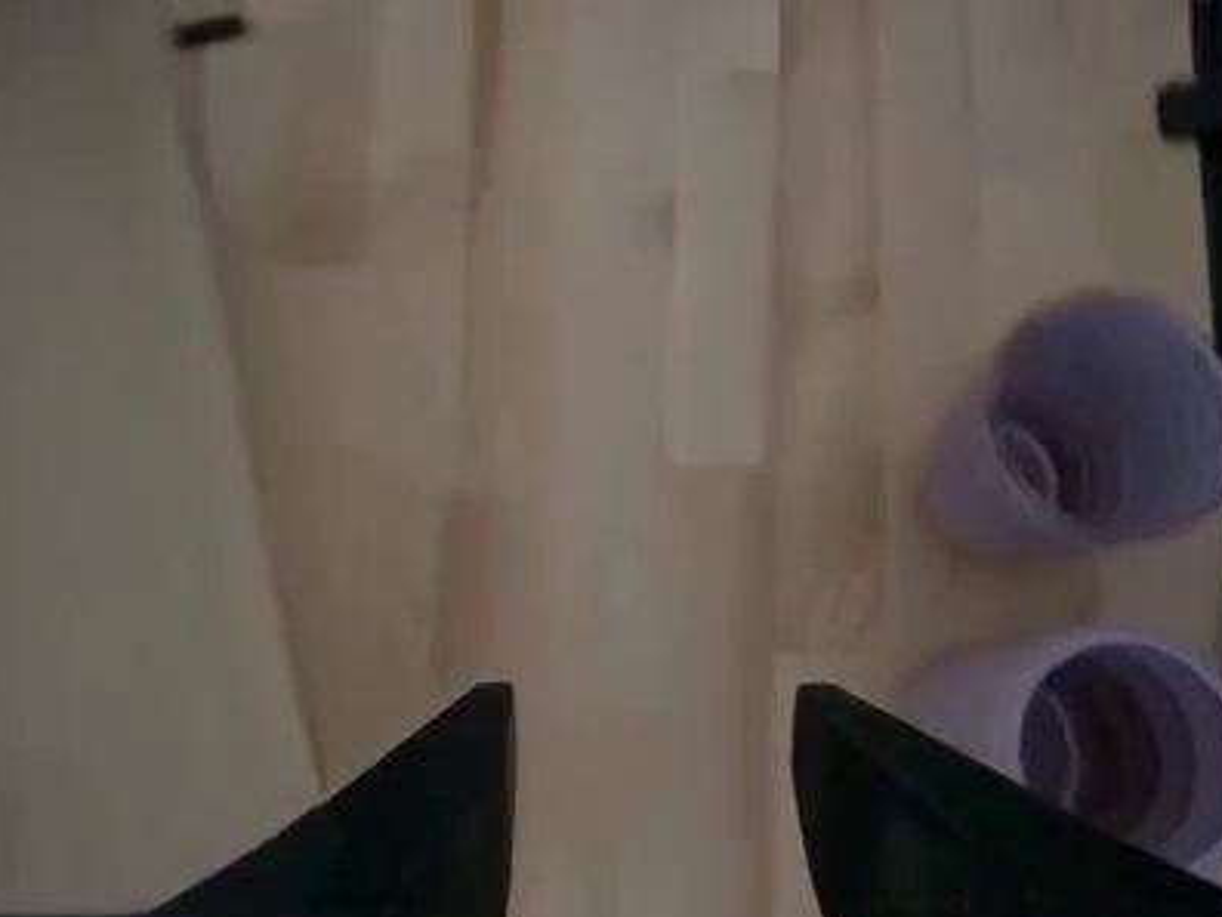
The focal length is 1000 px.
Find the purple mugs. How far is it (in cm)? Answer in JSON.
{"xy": [1087, 415], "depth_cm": 39.5}
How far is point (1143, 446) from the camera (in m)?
0.368
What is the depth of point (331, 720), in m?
0.404
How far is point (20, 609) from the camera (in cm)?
26.4
